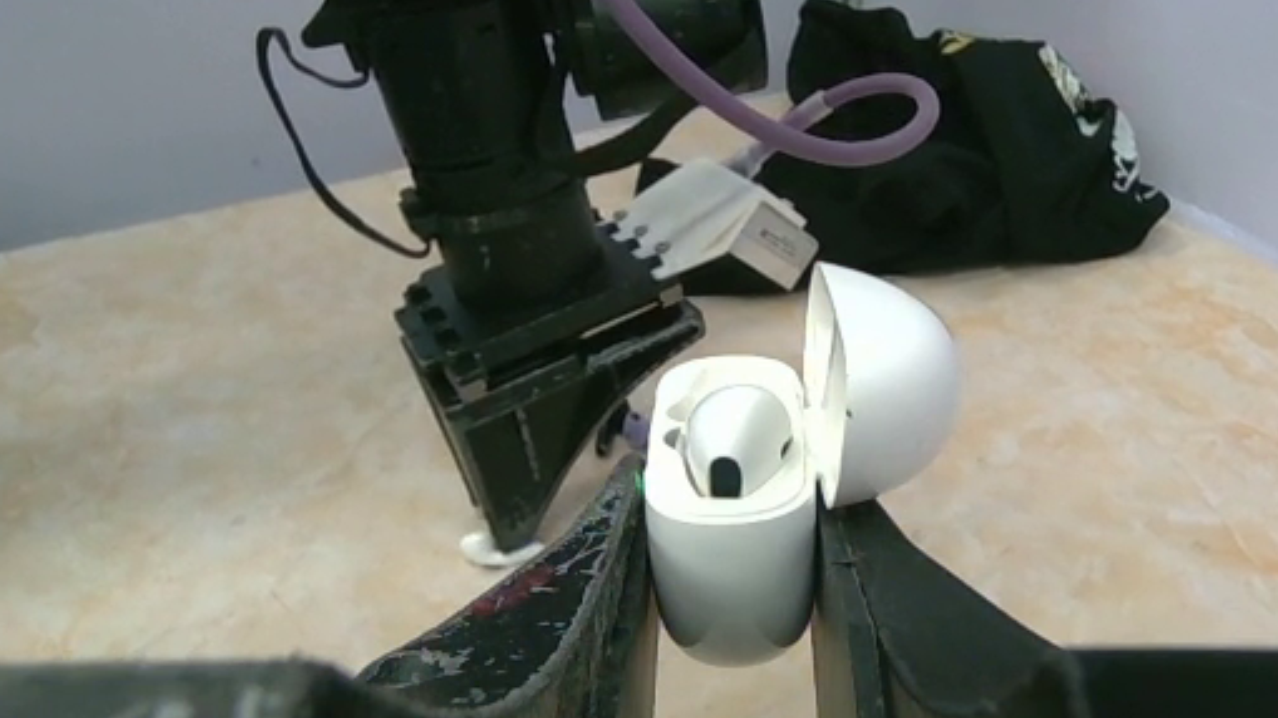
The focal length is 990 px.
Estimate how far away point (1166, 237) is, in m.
0.665
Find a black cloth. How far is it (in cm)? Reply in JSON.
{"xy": [1023, 176], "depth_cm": 59.5}
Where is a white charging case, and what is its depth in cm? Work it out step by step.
Location: (872, 407)
Edges: (660, 601), (895, 290)
Apparent size = √((895 − 660)² + (601 − 290)²) = 390 px
Physical size ≈ 4.7 cm
Depth = focal length × physical size / apparent size = 990 × 4.7 / 390 = 11.9 cm
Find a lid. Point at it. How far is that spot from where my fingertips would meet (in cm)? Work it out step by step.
Where the fingertips would meet: at (750, 480), depth ≈ 14.9 cm
Lid: at (880, 352), depth ≈ 11.5 cm
Forward = object depth − fingertip depth = 11.5 − 14.9 = -3.4 cm
Right of the fingertips ≈ 1.6 cm
Down from the fingertips ≈ -1.9 cm
Total distance = √(forward² + right² + down²) = √((-3.4)² + 1.6² + (-1.9)²) = 4.2 cm
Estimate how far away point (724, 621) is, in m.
0.115
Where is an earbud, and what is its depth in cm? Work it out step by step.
Location: (739, 428)
Edges: (683, 461), (790, 422)
Apparent size = √((790 − 683)² + (461 − 422)²) = 114 px
Physical size ≈ 1.4 cm
Depth = focal length × physical size / apparent size = 990 × 1.4 / 114 = 12.2 cm
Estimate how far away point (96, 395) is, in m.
0.475
